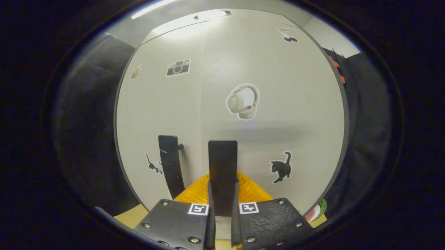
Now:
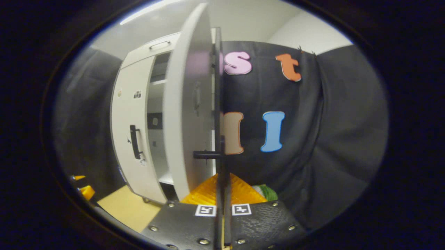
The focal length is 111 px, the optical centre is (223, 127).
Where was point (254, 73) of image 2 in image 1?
hidden
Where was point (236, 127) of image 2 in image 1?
hidden
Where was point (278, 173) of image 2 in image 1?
hidden
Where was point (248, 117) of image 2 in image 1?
hidden
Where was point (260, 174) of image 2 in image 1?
hidden
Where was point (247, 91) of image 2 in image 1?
hidden
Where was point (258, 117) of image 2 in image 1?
hidden
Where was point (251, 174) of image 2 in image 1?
hidden
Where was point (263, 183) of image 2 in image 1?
hidden
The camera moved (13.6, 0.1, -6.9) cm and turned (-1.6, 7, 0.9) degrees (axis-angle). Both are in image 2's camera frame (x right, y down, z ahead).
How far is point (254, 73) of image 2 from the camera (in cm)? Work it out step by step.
In image 1: hidden, so can't triangulate
Depth ≈ 63.8 cm
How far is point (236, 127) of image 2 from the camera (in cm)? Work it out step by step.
In image 1: hidden, so can't triangulate
Depth ≈ 68.5 cm
